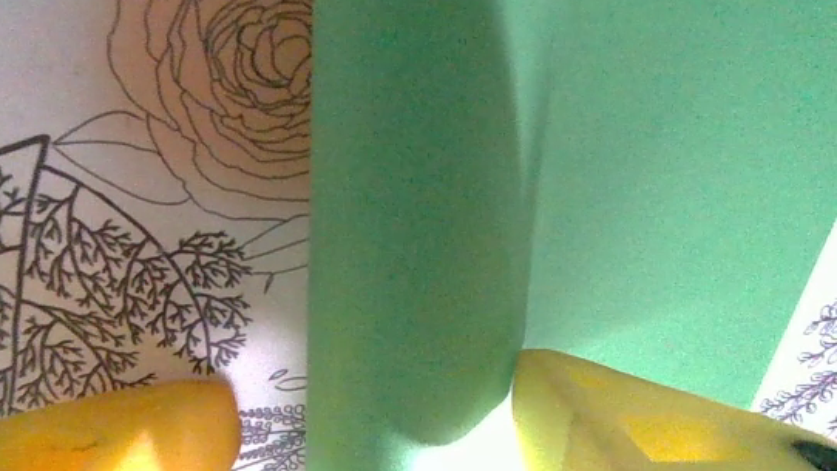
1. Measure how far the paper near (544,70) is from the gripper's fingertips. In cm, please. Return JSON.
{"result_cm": 5.5}
